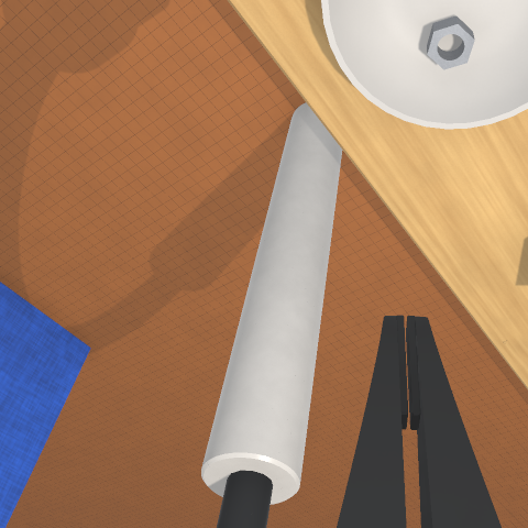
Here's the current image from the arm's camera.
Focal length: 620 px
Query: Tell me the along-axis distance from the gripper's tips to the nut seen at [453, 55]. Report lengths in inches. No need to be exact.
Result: About 7 inches, forward only.
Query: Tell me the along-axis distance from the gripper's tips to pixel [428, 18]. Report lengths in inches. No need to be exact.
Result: About 8 inches, forward only.
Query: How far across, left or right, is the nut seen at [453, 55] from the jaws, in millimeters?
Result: Approximately 30 millimeters to the right.
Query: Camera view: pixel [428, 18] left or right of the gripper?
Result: Right, I think.
